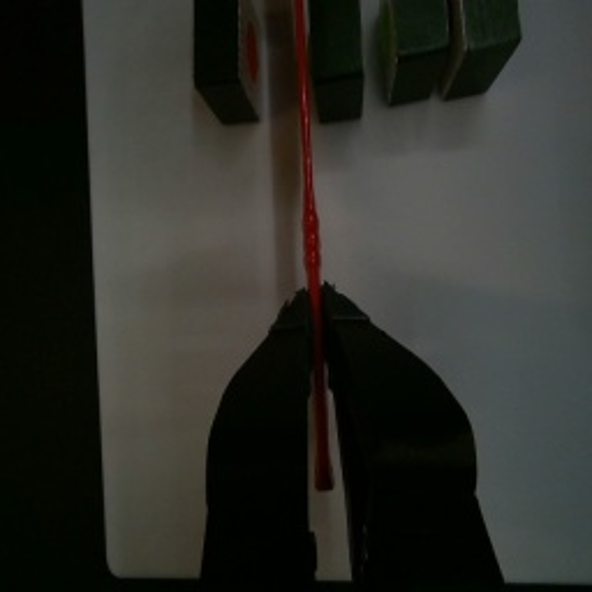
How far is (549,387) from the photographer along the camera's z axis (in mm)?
176

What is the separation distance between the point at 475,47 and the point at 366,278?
0.292 feet

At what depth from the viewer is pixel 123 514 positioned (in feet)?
0.658

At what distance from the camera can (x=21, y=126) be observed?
21.7 cm

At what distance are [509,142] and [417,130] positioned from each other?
46 mm

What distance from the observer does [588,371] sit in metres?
0.174

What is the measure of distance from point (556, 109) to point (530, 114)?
0.039 feet

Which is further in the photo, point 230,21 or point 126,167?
point 126,167

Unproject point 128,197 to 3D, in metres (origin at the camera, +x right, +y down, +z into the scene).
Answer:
(-0.096, -0.043, 0.207)

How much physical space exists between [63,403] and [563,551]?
0.268 metres

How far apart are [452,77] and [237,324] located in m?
0.140

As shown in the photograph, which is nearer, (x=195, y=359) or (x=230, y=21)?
(x=230, y=21)

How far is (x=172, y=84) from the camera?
20.7 centimetres

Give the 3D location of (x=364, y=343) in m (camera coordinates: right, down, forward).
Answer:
(0.019, 0.010, 0.102)

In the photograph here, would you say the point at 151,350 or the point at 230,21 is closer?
the point at 230,21

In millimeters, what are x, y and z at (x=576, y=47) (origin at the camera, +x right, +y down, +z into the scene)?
(140, -93, 180)

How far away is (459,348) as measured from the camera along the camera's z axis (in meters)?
0.182

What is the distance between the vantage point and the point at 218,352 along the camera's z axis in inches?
7.77

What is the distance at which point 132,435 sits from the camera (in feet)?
0.662

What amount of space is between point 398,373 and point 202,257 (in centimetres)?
14.0

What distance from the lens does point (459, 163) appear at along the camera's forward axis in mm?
185
